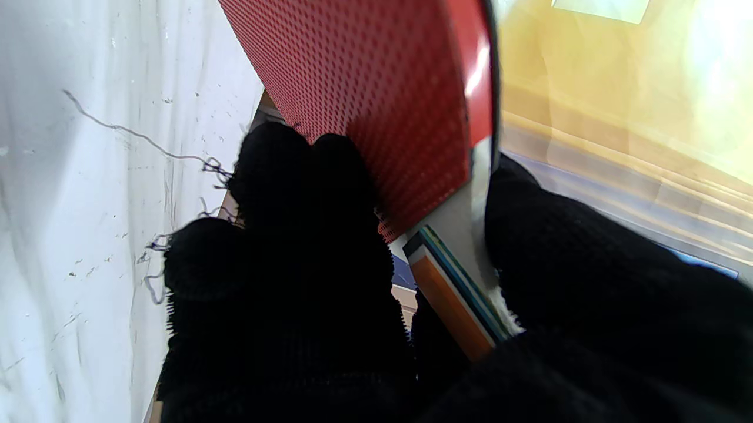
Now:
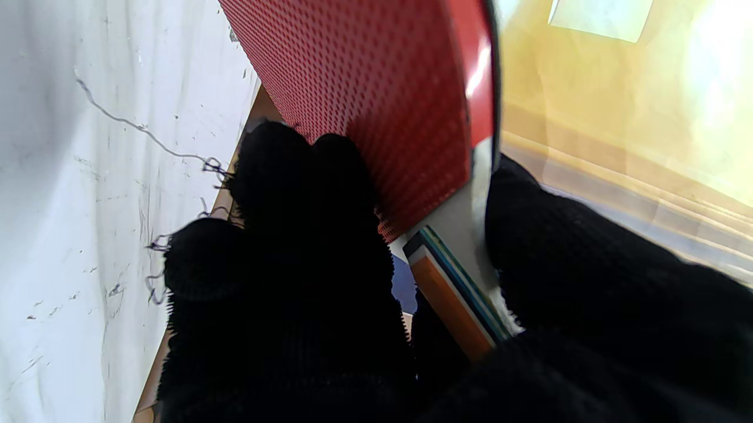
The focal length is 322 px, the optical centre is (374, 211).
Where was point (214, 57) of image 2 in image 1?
[230, 39]
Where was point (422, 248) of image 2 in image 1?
on the gripper
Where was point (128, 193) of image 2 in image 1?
[155, 165]
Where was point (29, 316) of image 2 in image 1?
[70, 272]
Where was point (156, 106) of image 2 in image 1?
[180, 82]
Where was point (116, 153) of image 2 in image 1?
[145, 124]
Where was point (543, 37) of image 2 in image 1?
[546, 20]
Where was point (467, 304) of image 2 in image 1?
on the gripper
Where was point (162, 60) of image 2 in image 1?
[185, 38]
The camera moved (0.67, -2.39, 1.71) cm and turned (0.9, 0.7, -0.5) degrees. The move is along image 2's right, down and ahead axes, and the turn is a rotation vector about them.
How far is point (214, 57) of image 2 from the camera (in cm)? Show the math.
In image 1: (230, 39)
Lens distortion: small
Without the rotation = (230, 39) rotated by (-0.9, -0.7, 0.5) degrees = (228, 43)
Disparity in x = 228 - 214 = 14 px
Pixels from centre = 228 - 374 = -146 px
Depth = (focal length * move right - pixels from centre * move ahead) / disparity = (322 * 0.67 - (-146) * 1.71) / 14 = (215.74 - (-249.66)) / 14 = 465.4 / 14 = 33.2 cm
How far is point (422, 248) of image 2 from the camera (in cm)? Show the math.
In image 1: it moves with the camera, so can't triangulate
Depth by eye ~ 8.9 cm
